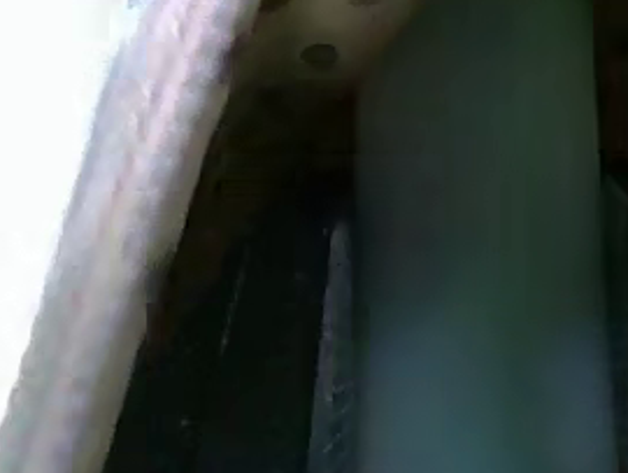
Q1. i need the depth for the thick grey-green marker @ (x=480, y=325)
Use cm. Round it. Tell me briefly.
A1. Approximately 8 cm.

Q2. Measure pixel (x=498, y=106) to the thick grey-green marker @ (x=480, y=325), straight line. Use cm. Round it. Tell me briefly.
A2. Estimated: 2 cm.

Q3. How much distance separates the camera from pixel (x=403, y=12), in cm? Round it. Tell me briefly.
A3. I'd estimate 8 cm.

Q4. Q: distance between pixel (x=526, y=147) and pixel (x=594, y=364), in cm? Round it. Tell me briefly.
A4. About 2 cm, straight-line.

Q5. camera to pixel (x=526, y=147) distance pls
Use cm. Round it. Tell me briefly.
A5. Its depth is about 8 cm.

Q6. How far away from the viewer does pixel (x=498, y=106) sit, in cm? Round it. Tell me briefly.
A6. Its depth is about 8 cm.

